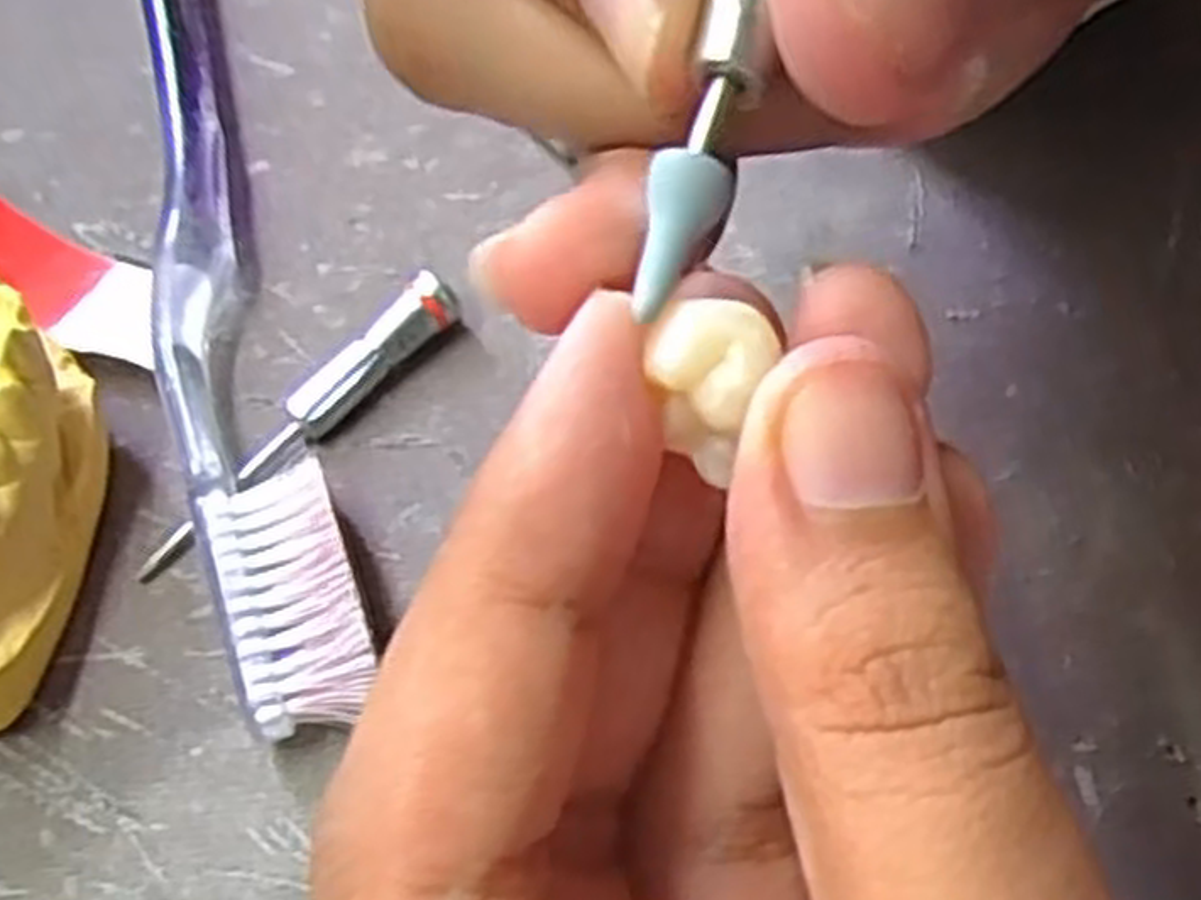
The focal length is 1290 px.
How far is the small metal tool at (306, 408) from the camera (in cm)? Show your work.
Opposite edges: (138, 580), (450, 290)
Actual span across the view ≈ 6.1 cm
Apparent span = √((450 − 138)² + (580 − 290)²) = 426 px
Distance = focal length × actual span / apparent span = 1290 × 6.1 / 426 = 18.5 cm
